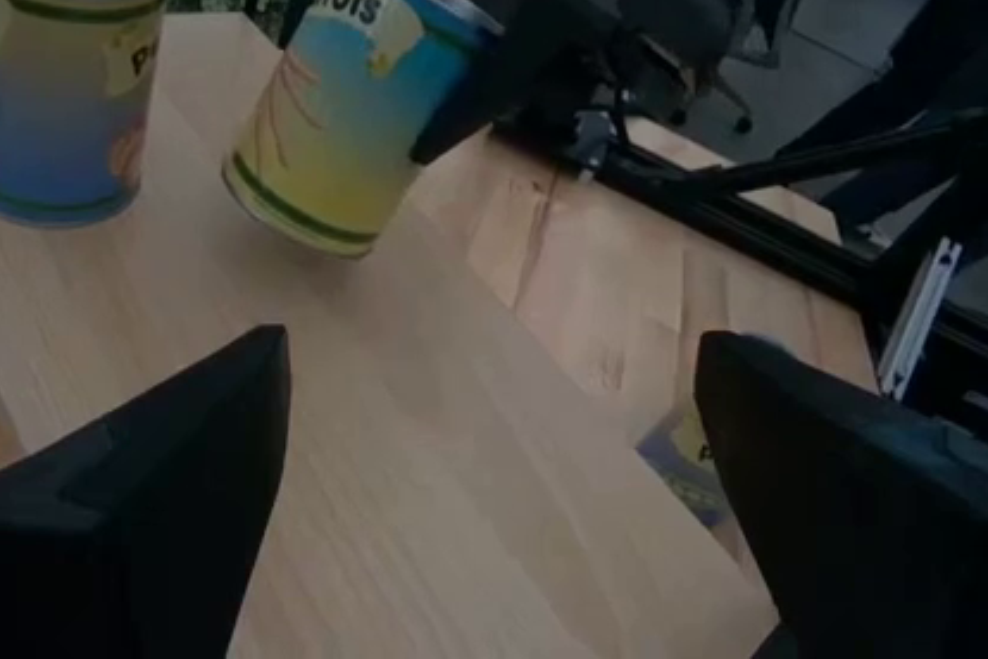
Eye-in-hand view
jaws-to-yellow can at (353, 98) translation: 1.6in left, then 0.4in up, then 6.5in forward
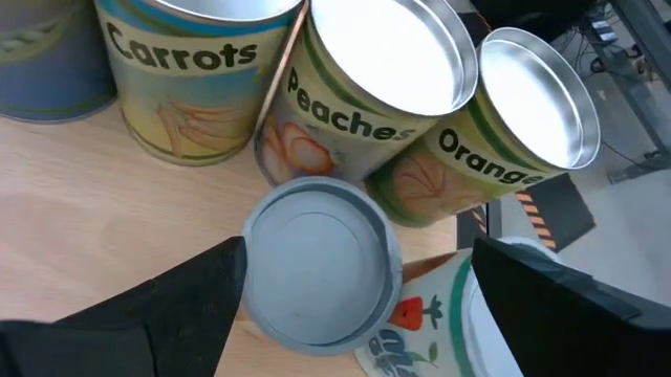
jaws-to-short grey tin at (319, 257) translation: 0.6in left, then 0.5in down, then 0.6in forward
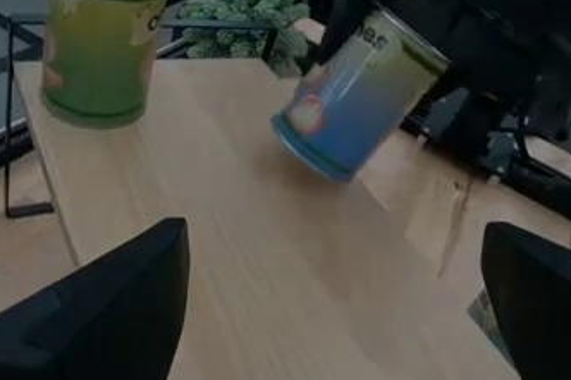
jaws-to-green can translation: 4.7in left, then 0.7in up, then 8.7in forward
